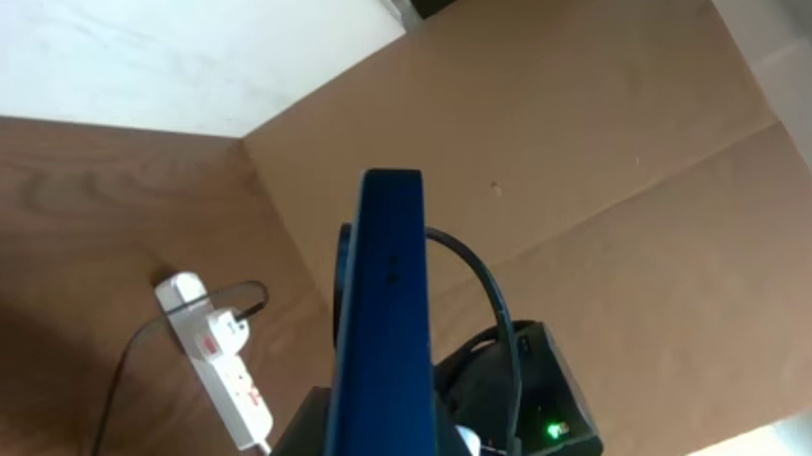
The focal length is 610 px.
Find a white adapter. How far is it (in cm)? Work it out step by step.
Location: (210, 332)
Endpoints: (181, 273), (267, 434)
Size in the image = sqrt((267 - 181)^2 + (434 - 273)^2) = 183 px
True size ≈ 21.0 cm
Distance = focal length * true size / size in the image = 610 * 21.0 / 183 = 70.0 cm
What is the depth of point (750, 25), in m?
3.070
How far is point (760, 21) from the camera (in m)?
3.057
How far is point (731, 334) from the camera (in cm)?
90.8
